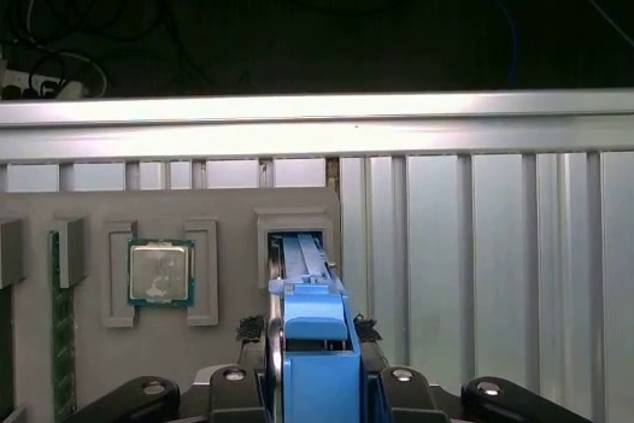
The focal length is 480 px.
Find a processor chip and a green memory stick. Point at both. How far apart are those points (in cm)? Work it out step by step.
Processor chip: at (159, 274), depth ~ 26.1 cm
Green memory stick: at (63, 338), depth ~ 25.9 cm
Gap in the image plane ~ 6.3 cm
Depth gap = 26.1 - 25.9 = 0.2 cm
Distance = sqrt(gap in the image plane**2 + depth gap**2) = sqrt(6.3**2 + 0.2**2) = 6.3 cm
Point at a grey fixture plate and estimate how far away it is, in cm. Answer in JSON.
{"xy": [228, 216], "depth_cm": 27.3}
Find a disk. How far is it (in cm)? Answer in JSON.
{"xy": [321, 375], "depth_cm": 12.6}
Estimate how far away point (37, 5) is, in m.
1.094
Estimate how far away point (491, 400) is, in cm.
10.3
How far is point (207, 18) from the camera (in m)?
1.085
